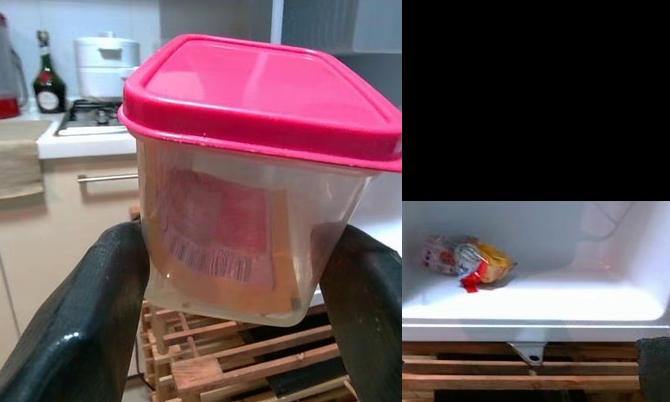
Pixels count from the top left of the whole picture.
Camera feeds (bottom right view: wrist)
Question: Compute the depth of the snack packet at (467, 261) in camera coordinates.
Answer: 51.9 cm.

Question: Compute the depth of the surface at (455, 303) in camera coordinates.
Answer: 47.8 cm.

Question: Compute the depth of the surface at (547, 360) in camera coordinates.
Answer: 47.2 cm.

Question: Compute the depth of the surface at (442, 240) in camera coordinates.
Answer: 55.5 cm.

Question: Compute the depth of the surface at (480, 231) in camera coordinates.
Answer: 58.0 cm.

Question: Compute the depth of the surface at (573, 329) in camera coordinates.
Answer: 47.4 cm.

